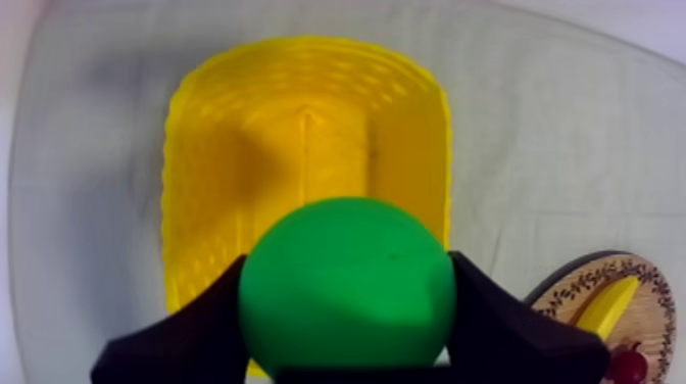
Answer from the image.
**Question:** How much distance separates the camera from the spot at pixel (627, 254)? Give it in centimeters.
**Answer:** 37.3 cm.

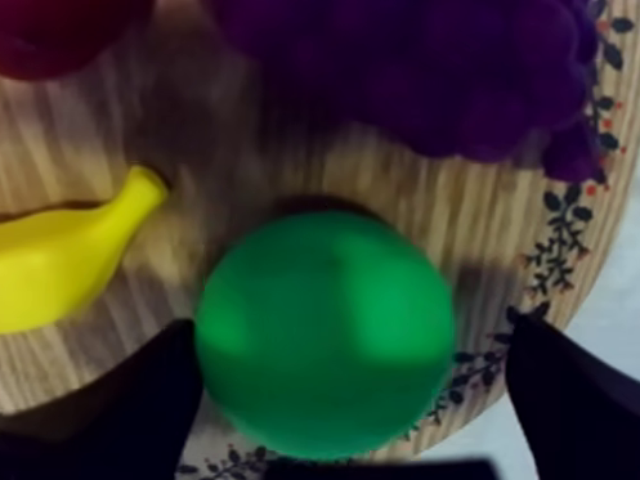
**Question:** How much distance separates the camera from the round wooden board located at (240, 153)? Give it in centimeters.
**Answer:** 14.8 cm.

